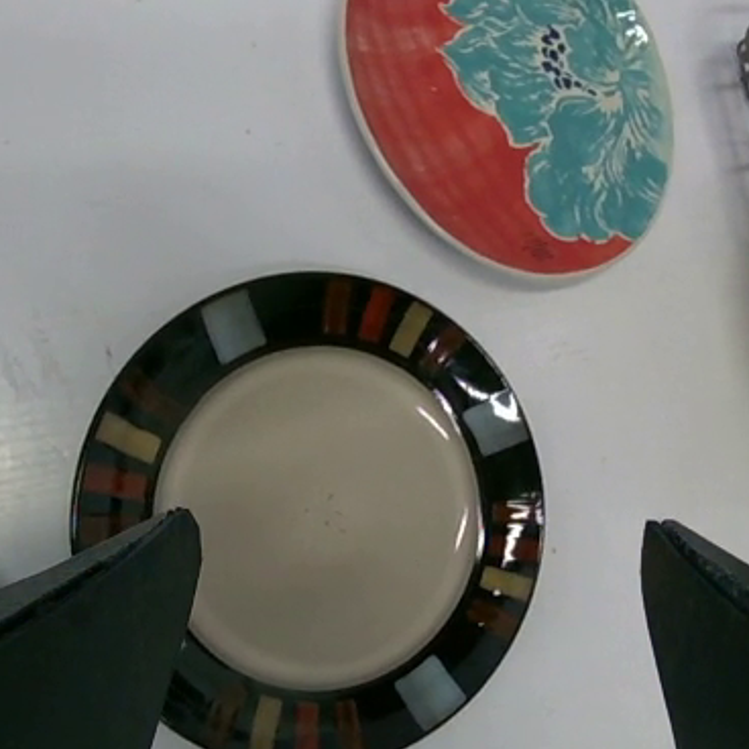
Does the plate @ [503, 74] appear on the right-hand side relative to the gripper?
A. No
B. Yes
B. Yes
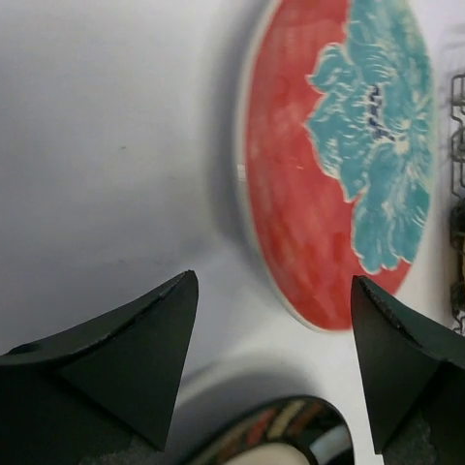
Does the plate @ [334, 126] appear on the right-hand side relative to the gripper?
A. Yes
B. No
A. Yes
